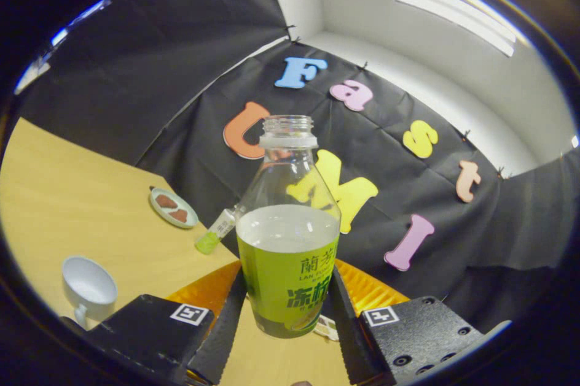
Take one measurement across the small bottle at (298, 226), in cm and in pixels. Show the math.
Actual span: about 5.8 cm
Edge pixels: (236, 226), (339, 226)
Span in pixels = 339 - 236 = 103 px
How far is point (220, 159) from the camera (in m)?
0.855
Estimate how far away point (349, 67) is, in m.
1.018
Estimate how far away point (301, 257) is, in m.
0.096
